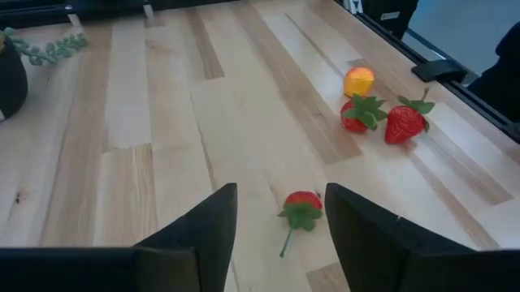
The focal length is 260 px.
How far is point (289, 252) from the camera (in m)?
0.175
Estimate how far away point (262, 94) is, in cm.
28.5
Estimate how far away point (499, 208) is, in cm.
19.6
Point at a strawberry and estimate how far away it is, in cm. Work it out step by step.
Location: (407, 122)
Endpoints: (403, 96), (413, 136)
Size in the image = sqrt((413 - 403)^2 + (136 - 96)^2) = 41 px
Actual size ≈ 3.6 cm
Distance from the camera = focal length * actual size / size in the image = 260 * 3.6 / 41 = 22.8 cm
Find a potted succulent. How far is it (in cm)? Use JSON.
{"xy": [75, 41], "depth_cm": 34.7}
